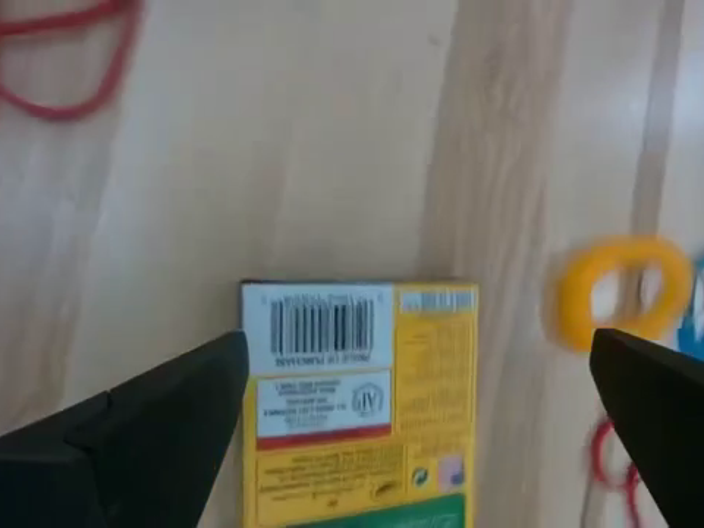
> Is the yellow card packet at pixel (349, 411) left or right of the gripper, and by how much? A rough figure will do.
Left by 2 cm
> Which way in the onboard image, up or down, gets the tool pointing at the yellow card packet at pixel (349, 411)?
Down
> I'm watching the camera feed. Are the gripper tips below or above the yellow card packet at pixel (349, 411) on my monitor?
Above
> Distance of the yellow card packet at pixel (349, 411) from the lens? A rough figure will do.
About 13 cm
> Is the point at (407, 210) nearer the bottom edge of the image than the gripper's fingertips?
No
